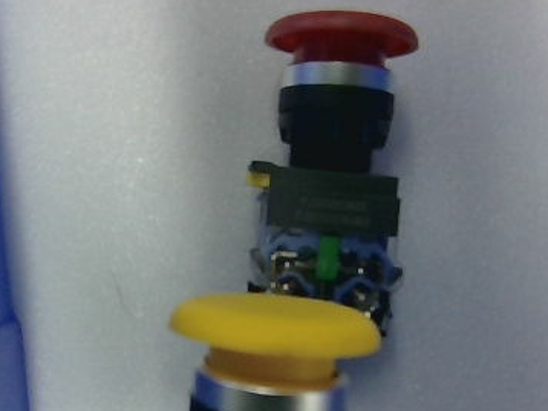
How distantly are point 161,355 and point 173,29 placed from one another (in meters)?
0.093

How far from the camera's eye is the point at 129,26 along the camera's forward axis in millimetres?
204

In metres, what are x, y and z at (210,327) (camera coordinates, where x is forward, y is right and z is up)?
(0.133, -0.012, -0.023)

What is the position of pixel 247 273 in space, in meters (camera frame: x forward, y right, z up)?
(0.204, -0.008, -0.020)

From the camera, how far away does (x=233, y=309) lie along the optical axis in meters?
0.137

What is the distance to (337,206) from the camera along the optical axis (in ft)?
0.594

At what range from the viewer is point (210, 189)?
0.670 ft

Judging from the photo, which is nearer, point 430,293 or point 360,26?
point 360,26

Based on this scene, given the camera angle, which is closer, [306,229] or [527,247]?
[306,229]

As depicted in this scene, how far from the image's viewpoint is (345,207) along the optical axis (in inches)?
7.13

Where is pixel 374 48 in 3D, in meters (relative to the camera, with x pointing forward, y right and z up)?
(0.182, 0.024, 0.039)

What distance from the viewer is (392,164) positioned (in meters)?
0.208

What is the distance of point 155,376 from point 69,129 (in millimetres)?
75

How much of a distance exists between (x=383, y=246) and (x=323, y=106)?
0.125 feet

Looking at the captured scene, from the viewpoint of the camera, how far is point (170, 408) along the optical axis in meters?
0.201

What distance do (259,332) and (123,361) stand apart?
0.085 m

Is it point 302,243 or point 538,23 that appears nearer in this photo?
point 302,243

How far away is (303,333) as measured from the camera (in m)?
0.130

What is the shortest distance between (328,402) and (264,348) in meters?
0.015

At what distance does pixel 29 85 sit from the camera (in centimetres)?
20.1

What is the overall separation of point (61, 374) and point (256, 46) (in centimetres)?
11.0
